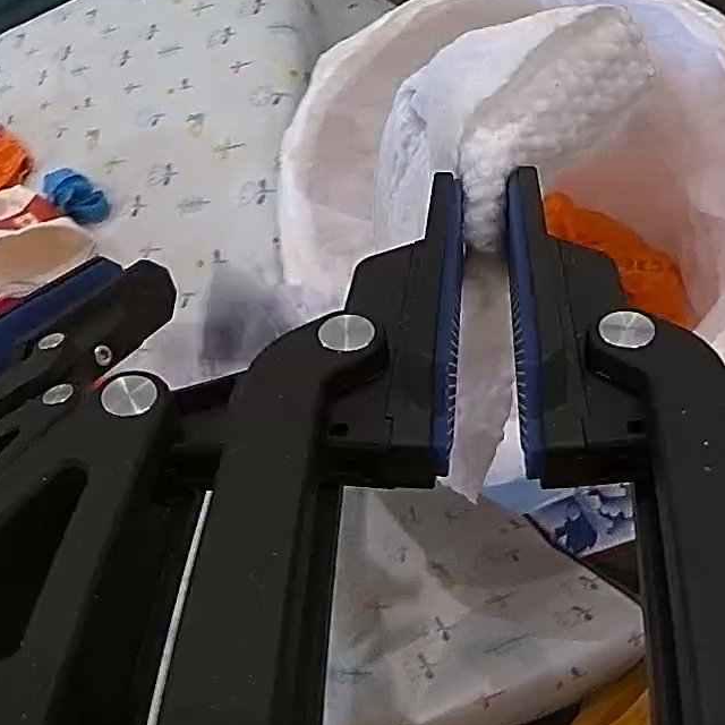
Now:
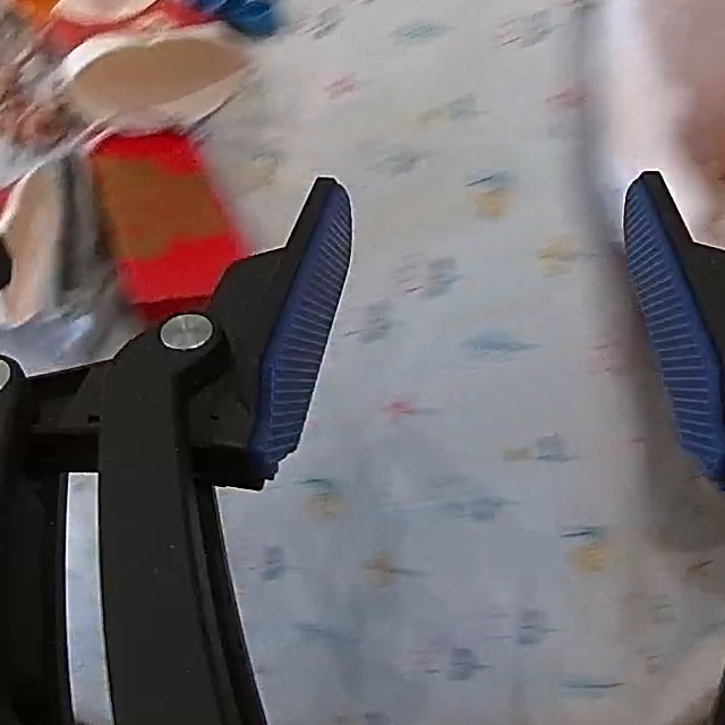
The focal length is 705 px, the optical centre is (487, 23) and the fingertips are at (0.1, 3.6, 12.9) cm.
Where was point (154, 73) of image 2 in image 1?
[26, 253]
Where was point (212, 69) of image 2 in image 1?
[66, 248]
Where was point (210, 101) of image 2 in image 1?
[68, 270]
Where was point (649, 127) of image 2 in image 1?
[307, 263]
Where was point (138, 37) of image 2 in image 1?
[14, 230]
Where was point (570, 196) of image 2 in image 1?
[281, 315]
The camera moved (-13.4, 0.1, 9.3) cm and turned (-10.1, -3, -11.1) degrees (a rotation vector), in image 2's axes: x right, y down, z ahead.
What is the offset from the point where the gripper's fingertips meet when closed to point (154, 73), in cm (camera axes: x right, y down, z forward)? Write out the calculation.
Match in image 1: (26, 253)
Lens distortion: too large to triangulate
Depth ~ 27.2 cm
Right of the camera ~ -14.0 cm
Down from the camera ~ 2.1 cm
Offset = (right, down, depth) - fingertips = (-14.0, 2.1, 27.2) - (0.1, 3.6, 12.9) = (-14.1, -1.5, 14.3) cm
Would closing now pinch that exact spot? no
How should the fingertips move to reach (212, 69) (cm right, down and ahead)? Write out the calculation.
Match in image 1: (66, 248)
Lens distortion: too large to triangulate
Depth ~ 29.4 cm
Right of the camera ~ -12.1 cm
Down from the camera ~ 2.1 cm
Offset = (right, down, depth) - fingertips = (-12.1, 2.1, 29.4) - (0.1, 3.6, 12.9) = (-12.2, -1.5, 16.5) cm
Would closing now pinch that exact spot? no
